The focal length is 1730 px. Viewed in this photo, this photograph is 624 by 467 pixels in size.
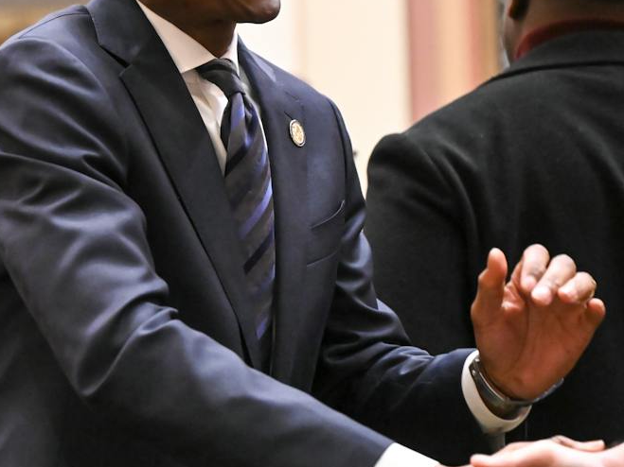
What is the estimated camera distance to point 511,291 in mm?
1972

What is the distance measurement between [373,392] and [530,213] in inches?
12.1

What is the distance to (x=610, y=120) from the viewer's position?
7.21 feet

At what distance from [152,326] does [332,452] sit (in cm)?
22

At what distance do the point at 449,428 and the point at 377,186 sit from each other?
33 centimetres

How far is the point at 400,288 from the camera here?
85.6 inches

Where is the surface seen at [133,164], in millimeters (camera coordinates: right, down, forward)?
(-190, -74, 1838)

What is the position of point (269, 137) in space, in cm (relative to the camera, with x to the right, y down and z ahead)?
(-5, -11, 199)

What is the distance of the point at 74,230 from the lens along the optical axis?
67.8 inches

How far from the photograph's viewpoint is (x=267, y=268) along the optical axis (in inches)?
74.9

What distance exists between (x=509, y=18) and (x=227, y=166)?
618 millimetres

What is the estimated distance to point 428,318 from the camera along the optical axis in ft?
7.13

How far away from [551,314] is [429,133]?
339 mm

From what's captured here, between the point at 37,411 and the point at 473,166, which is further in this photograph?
the point at 473,166

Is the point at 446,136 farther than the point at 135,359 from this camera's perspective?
Yes

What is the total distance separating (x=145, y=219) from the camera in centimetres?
183

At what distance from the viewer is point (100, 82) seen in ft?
6.05

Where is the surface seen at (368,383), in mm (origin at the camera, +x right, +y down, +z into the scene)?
(67, 178, 2057)

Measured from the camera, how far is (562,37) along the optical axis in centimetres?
226

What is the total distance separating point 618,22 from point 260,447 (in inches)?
34.1
